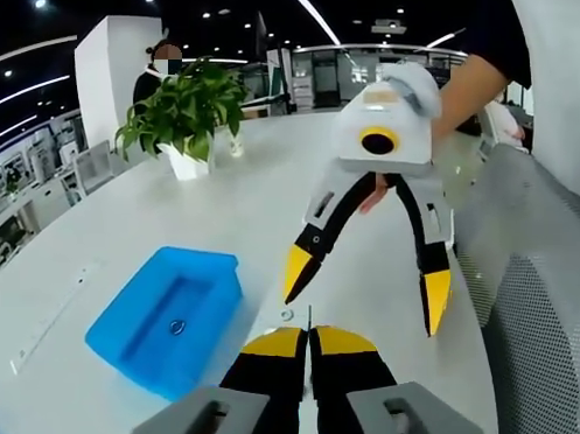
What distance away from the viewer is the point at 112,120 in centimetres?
225.0

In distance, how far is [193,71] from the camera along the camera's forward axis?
1.826 feet

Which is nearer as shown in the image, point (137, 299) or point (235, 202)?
point (137, 299)

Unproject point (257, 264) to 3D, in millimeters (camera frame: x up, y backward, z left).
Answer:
(-63, -325, 44)

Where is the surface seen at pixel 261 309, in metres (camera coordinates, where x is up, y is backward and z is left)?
(-0.102, -0.256, 0.032)

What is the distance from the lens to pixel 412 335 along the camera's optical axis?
0.642 ft

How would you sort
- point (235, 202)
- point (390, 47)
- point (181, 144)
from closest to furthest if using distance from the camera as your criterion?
point (235, 202) < point (181, 144) < point (390, 47)

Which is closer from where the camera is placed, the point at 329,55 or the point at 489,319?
the point at 489,319

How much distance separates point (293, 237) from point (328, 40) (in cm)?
600.5

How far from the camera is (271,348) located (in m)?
0.09

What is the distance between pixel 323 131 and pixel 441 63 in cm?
564.7

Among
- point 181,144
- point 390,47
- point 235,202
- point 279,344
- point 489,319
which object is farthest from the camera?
point 390,47

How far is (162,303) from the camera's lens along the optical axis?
268 millimetres

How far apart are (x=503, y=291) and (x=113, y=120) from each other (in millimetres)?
3393

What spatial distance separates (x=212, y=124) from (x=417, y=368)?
2.127 ft

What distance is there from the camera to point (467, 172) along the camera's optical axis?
229.6cm

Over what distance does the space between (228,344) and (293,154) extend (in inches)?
24.81

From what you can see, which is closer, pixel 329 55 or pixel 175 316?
pixel 175 316

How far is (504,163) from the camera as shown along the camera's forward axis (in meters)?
0.23

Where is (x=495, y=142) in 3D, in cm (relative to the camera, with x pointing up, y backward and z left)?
(59.8, -138.5, -162.4)

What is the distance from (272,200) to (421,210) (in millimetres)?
348

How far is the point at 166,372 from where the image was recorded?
0.463 ft

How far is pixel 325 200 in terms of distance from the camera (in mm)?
211
